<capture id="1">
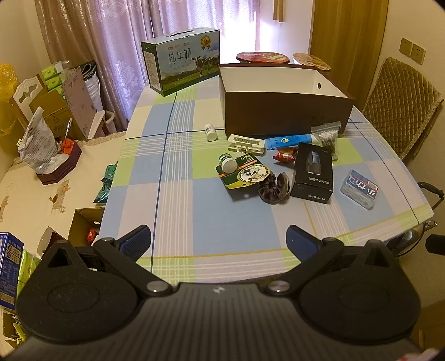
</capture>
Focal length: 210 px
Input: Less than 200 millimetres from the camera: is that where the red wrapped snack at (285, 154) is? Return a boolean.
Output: False
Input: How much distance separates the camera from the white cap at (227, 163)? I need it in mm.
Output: 400
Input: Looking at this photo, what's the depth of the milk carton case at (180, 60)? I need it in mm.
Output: 600
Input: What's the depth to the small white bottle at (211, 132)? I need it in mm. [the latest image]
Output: 489
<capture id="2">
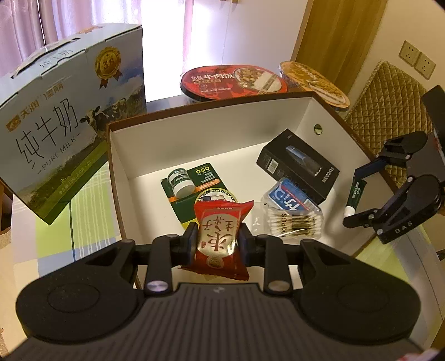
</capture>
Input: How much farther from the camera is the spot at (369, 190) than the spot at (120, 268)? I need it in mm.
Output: 199
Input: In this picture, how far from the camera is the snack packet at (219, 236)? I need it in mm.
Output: 132
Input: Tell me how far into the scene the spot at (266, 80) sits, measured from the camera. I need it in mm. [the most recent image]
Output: 363
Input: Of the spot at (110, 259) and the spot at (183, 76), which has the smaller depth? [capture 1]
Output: spot at (110, 259)
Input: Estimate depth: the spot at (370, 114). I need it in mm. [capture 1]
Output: 903
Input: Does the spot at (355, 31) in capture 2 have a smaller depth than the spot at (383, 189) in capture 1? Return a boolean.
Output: False
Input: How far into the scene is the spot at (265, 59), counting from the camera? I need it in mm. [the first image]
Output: 664
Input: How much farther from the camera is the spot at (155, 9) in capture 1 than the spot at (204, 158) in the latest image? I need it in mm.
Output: 685
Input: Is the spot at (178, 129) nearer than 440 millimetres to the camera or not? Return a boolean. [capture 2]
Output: True
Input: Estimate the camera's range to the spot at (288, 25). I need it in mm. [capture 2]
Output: 456
